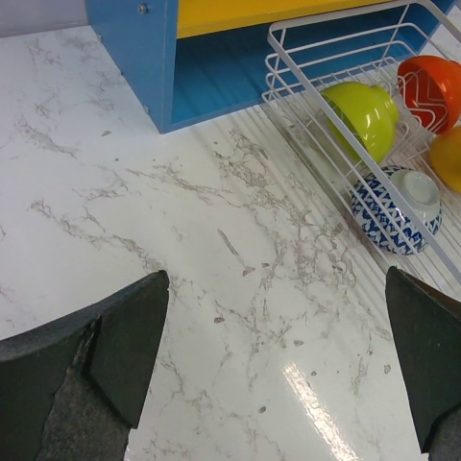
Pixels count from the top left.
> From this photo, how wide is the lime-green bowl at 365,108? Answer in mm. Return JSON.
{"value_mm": 88}
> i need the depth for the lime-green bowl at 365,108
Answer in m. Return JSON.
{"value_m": 0.406}
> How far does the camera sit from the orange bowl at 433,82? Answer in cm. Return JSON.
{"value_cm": 46.3}
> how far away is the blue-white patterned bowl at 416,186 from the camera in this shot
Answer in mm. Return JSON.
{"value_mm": 424}
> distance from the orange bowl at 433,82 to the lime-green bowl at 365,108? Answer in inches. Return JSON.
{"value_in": 4.9}
